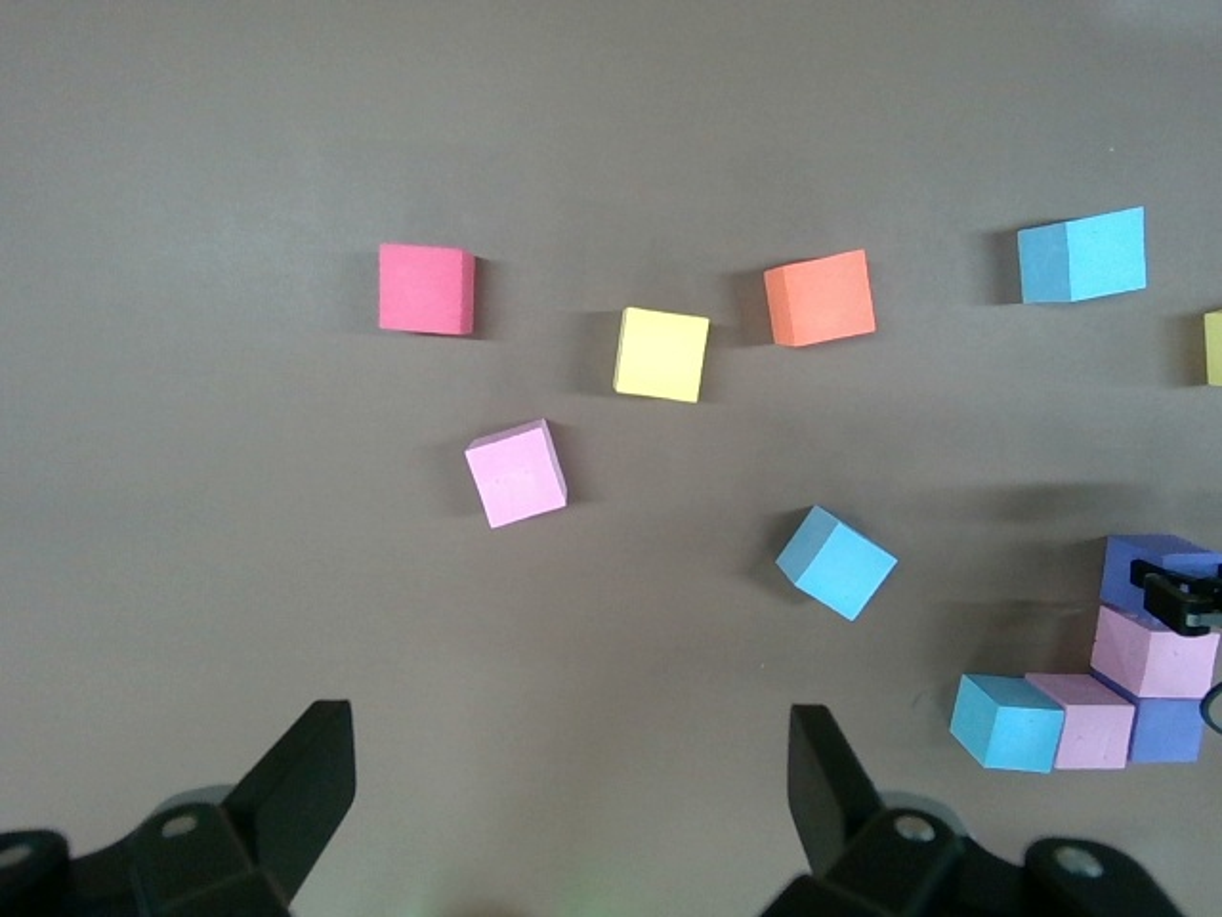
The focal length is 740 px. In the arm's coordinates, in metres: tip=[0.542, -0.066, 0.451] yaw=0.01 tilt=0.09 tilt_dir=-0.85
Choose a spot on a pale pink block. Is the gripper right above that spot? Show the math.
Pale pink block: pixel (516, 467)
Where the gripper would land: (573, 457)
Error right in the picture ≈ -0.042 m
Error up in the picture ≈ 0.002 m
Picture right, in the arm's axes = (cos(yaw), sin(yaw)) = (cos(0.01), sin(0.01)) = (1.000, 0.010)
Picture up, in the arm's axes = (-sin(yaw), cos(yaw)) = (-0.010, 1.000)
Move = error right * picture right + error up * picture up = -0.042 * (1.000, 0.010) + 0.002 * (-0.010, 1.000) = (-0.042, 0.002) m
New position = tip + move = (0.542, -0.066) + (-0.042, 0.002) = (0.500, -0.064) m
Distance to move = sqrt((-0.042)^2 + 0.002^2) = 0.042 m
Lined up (within 0.02 m)? 0.042 >= 0.02, so no
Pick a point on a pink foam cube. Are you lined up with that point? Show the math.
Pink foam cube: pixel (426, 285)
Where the gripper would land: (573, 457)
Error right in the picture ≈ -0.100 m
Error up in the picture ≈ 0.136 m
Picture right, in the arm's axes = (cos(yaw), sin(yaw)) = (cos(0.01), sin(0.01)) = (1.000, 0.010)
Picture up, in the arm's axes = (-sin(yaw), cos(yaw)) = (-0.010, 1.000)
Move = error right * picture right + error up * picture up = -0.100 * (1.000, 0.010) + 0.136 * (-0.010, 1.000) = (-0.101, 0.135) m
New position = tip + move = (0.542, -0.066) + (-0.101, 0.135) = (0.441, 0.069) m
Distance to move = sqrt((-0.101)^2 + 0.135^2) = 0.169 m
Lined up (within 0.02 m)? 0.169 >= 0.02, so no
